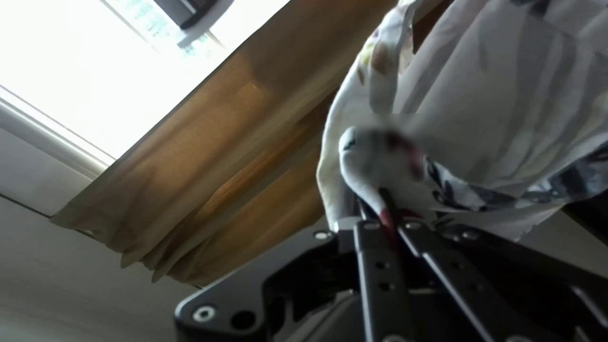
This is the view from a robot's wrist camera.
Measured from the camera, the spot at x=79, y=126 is 37.1 in away.
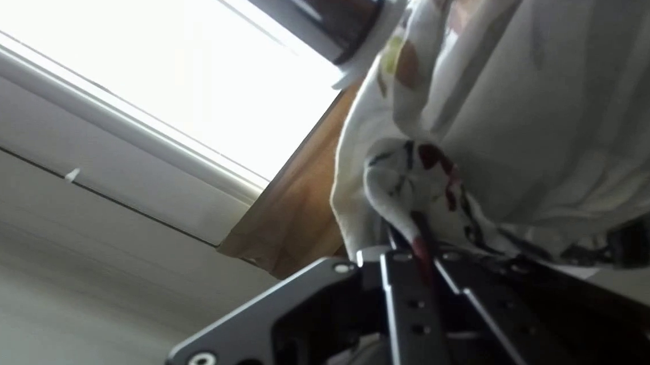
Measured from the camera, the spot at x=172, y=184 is 39.6 in away.
